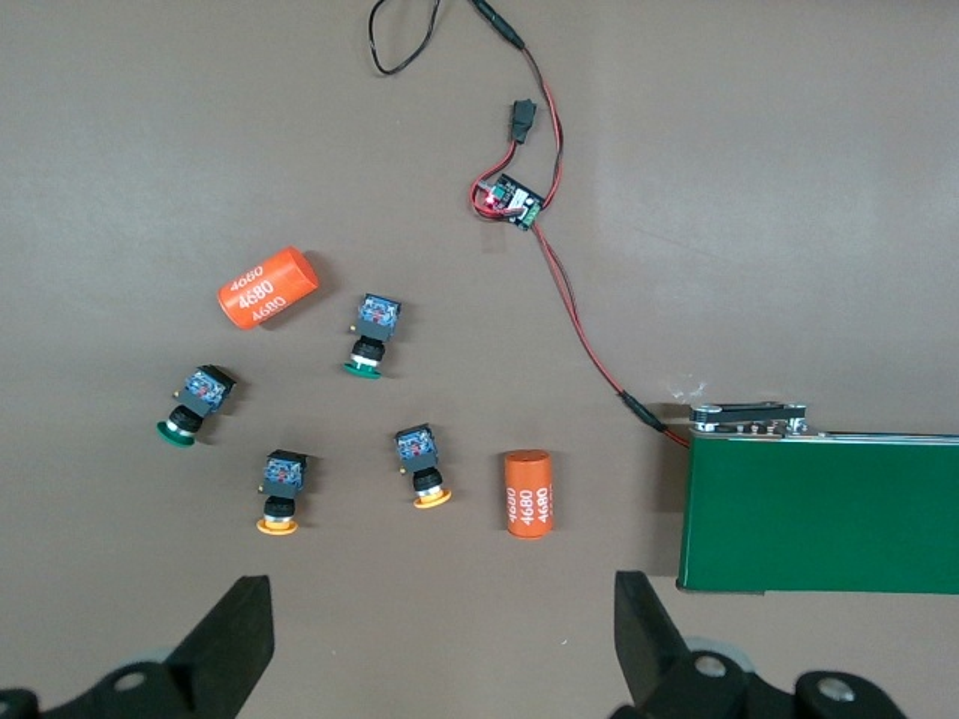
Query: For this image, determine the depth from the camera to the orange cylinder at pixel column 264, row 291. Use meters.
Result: 0.526 m
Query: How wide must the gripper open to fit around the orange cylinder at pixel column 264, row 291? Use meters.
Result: 0.045 m
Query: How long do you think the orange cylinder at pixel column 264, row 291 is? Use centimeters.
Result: 8.7 cm
